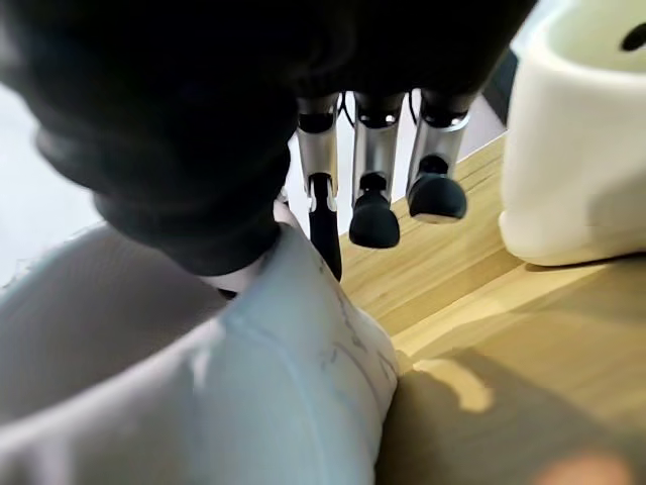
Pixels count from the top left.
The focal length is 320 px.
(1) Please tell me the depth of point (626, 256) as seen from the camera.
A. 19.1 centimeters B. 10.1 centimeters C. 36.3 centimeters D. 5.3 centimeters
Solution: B
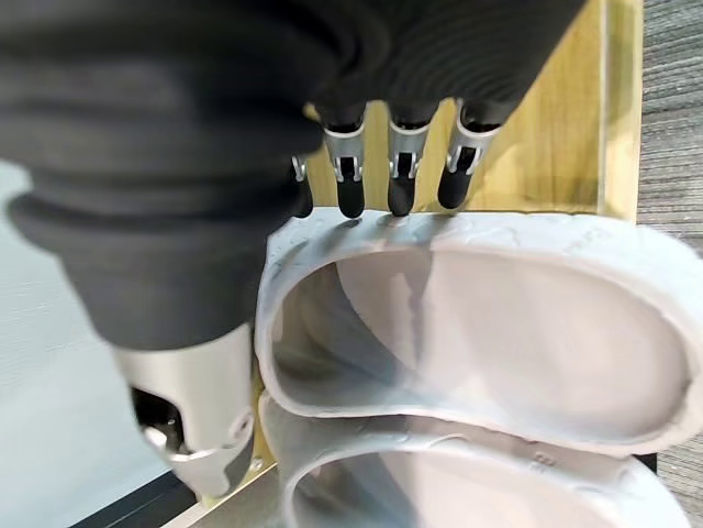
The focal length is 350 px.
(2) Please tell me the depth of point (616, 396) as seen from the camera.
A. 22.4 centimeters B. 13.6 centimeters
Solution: B
